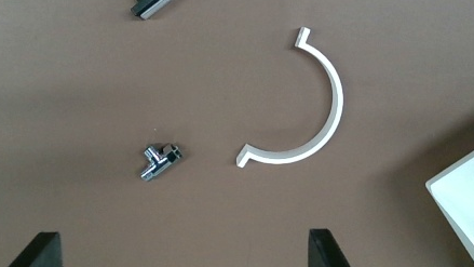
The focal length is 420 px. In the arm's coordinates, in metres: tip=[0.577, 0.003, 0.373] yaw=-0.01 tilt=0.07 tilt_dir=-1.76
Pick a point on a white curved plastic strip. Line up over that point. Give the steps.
White curved plastic strip: at (249, 152)
Spot straight below the gripper: (209, 85)
Gap right in the image ~ 0.050 m
Gap up in the image ~ -0.086 m
Image right, in the arm's axes = (cos(yaw), sin(yaw)) = (cos(-0.01), sin(-0.01)) = (1.000, -0.010)
Image up, in the arm's axes = (-sin(yaw), cos(yaw)) = (0.010, 1.000)
Move = gap right * image right + gap up * image up = 0.050 * (1.000, -0.010) + (-0.086) * (0.010, 1.000) = (0.049, -0.086) m
New position = tip + move = (0.577, 0.003) + (0.049, -0.086) = (0.626, -0.083) m
Distance to move = sqrt(0.049**2 + (-0.086)**2) = 0.099 m
Lined up already (within 0.02 m)? 0.099 >= 0.02, so no
